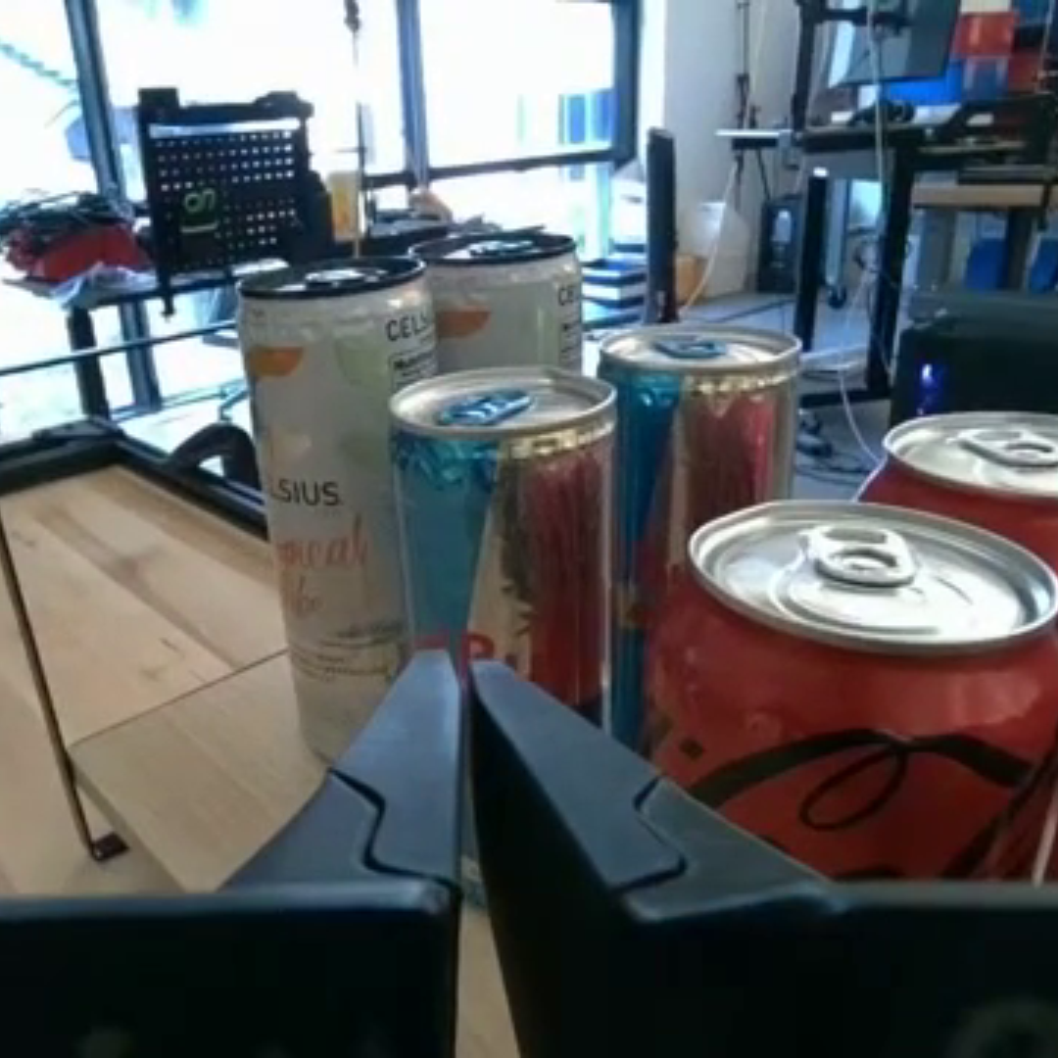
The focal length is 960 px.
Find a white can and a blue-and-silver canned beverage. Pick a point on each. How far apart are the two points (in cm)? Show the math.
White can: at (506, 277), depth ≈ 28.6 cm
Blue-and-silver canned beverage: at (501, 427), depth ≈ 20.6 cm
Offset across the image ≈ 5.5 cm
Depth offset = 28.6 − 20.6 = 8.0 cm
Total distance = √(offset across the image² + depth offset²) = √(5.5² + 8.0²) = 9.7 cm
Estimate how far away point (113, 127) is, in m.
3.763
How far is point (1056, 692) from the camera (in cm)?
13.8
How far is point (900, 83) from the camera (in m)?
3.212
